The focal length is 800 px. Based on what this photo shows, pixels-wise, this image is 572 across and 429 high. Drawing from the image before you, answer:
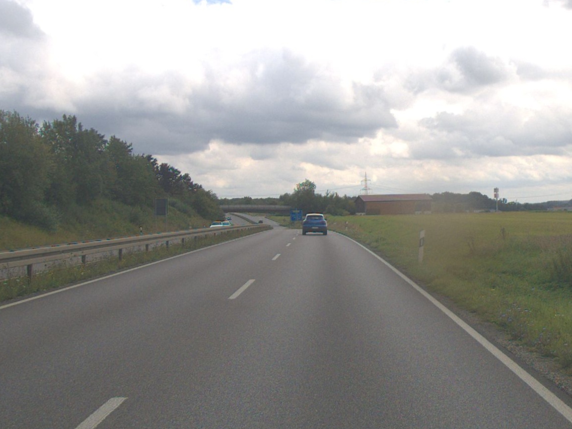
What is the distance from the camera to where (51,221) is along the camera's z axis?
61.3 meters

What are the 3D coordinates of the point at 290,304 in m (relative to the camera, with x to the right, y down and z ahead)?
(0.08, 1.43, 13.41)

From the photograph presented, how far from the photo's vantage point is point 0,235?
165 ft

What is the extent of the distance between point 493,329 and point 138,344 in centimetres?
469

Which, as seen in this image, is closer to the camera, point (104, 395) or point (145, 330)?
point (104, 395)

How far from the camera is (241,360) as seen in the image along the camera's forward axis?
8394 mm

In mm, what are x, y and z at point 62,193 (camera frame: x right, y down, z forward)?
(-19458, -1767, 71994)

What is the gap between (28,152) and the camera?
5931 centimetres

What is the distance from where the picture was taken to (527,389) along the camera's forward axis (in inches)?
272

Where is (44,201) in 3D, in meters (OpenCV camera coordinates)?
(-18.88, -0.99, 64.88)

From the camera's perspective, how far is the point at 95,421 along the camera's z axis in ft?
19.8

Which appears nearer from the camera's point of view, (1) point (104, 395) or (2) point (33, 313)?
(1) point (104, 395)

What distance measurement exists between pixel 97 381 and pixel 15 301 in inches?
308

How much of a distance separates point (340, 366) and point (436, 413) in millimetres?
2046

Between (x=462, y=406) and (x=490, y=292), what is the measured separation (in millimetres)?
8235

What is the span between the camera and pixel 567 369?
786 cm

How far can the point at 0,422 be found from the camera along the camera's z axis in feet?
19.9

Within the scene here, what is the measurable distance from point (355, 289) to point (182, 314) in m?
4.74

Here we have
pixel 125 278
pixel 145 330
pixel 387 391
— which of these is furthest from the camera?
pixel 125 278

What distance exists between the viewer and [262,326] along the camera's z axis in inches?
429

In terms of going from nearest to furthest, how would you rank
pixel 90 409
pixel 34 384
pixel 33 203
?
pixel 90 409
pixel 34 384
pixel 33 203

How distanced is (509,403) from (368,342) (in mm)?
3141

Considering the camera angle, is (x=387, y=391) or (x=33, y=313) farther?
(x=33, y=313)
